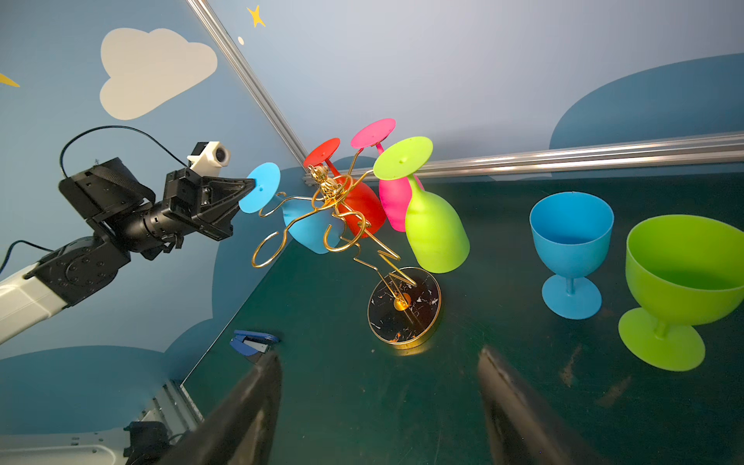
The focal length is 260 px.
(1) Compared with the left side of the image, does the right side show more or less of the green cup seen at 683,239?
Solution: More
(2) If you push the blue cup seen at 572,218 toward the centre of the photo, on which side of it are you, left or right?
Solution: Right
